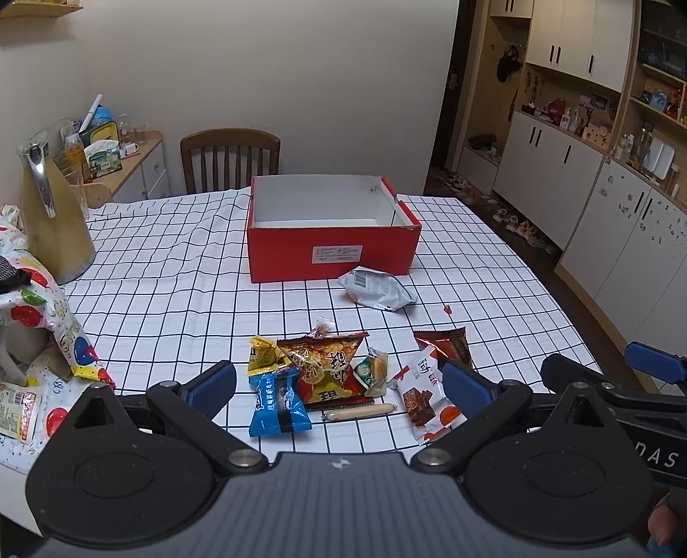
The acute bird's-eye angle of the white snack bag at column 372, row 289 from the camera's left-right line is 12 deg.
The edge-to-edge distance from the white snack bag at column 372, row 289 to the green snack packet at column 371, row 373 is 0.105 metres.
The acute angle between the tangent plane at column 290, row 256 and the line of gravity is 3 deg.
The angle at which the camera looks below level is 40 deg.
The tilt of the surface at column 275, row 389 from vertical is 88 deg.
